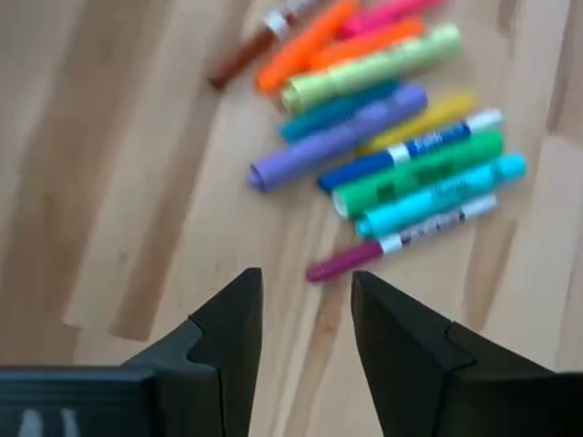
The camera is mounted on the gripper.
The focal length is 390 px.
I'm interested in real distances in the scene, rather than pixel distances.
The point at column 214, row 353 and the point at column 405, row 416 sit about 4.0 cm from each other.
The camera sees the point at column 345, row 94 at a depth of 24.0 cm.
From the lens, the point at column 294, row 34 is about 24.1 cm away.
Relative to the camera, the point at column 128, row 18 sits at a depth of 21.7 cm.
The distance between the lens and the point at column 405, row 416 is 7.5 cm.
Of the point at column 267, row 136 and the point at column 214, row 353, the camera is farther from the point at column 267, row 136.
